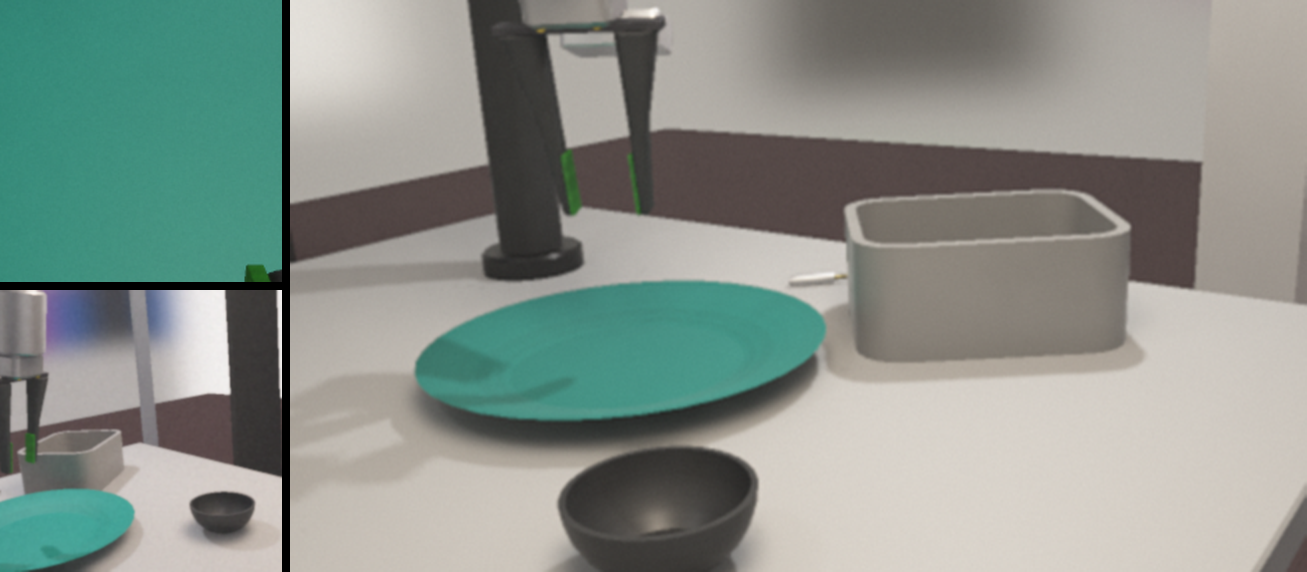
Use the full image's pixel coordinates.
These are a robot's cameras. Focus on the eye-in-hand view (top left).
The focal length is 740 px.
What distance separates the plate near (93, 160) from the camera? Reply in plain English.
From where the picture was taken, the plate near (93, 160) is about 20 centimeters away.

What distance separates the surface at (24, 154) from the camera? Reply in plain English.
From where the picture was taken, the surface at (24, 154) is about 20 centimeters away.

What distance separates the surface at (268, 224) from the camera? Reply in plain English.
From where the picture was taken, the surface at (268, 224) is about 20 centimeters away.

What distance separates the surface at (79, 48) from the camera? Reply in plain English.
From where the picture was taken, the surface at (79, 48) is about 19 centimeters away.

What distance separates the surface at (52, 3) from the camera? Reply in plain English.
From where the picture was taken, the surface at (52, 3) is about 19 centimeters away.

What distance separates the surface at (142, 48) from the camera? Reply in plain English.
From where the picture was taken, the surface at (142, 48) is about 19 centimeters away.

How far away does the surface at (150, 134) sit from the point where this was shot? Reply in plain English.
Measured from the camera, the surface at (150, 134) is 20 centimeters away.

